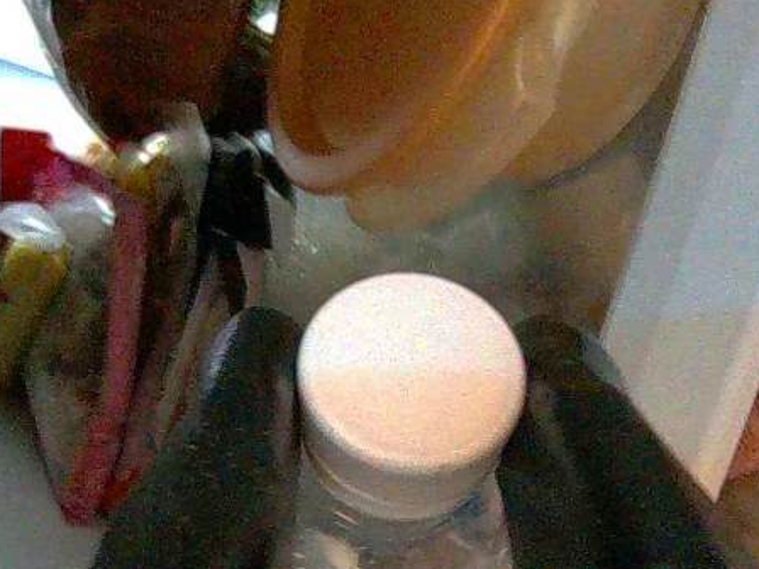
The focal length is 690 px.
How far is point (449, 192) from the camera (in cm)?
15.4
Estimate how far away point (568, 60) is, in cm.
13.9
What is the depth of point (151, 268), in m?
0.33
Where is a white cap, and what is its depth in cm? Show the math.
Pixel: (410, 371)
Endpoints: (411, 273), (411, 517)
Size in pixels = 517 - 273 = 244 px
True size ~ 3.2 cm
Depth = focal length * true size / size in pixels = 690 * 3.2 / 244 = 9.0 cm
